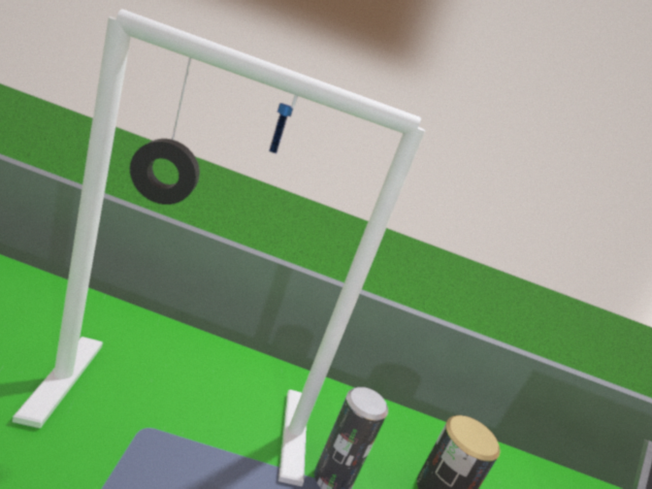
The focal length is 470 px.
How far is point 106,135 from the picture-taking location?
1.603 ft

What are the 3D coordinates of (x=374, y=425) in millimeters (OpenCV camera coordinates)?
(57, 210, 539)

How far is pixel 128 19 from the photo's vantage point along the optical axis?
0.447 meters

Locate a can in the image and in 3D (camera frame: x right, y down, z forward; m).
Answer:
[459,456], at (0.167, 0.265, 0.579)

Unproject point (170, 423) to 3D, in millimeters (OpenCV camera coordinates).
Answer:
(-200, 230, 606)

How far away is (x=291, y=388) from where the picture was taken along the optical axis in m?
0.742

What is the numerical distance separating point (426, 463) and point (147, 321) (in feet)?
1.592

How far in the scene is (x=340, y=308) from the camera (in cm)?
56.7

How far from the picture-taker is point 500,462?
2.431 feet

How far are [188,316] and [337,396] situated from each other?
35.6 centimetres

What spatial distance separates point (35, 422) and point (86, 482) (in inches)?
3.80

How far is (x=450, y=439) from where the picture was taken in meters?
0.589

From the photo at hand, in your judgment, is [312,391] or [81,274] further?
[312,391]

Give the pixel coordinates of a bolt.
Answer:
(280, 125)

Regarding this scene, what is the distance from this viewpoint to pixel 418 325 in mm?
868

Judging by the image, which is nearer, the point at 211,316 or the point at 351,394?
the point at 351,394

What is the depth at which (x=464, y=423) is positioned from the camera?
0.618 m

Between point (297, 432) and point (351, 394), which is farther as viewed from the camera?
point (297, 432)

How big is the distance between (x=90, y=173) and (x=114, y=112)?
7.0cm
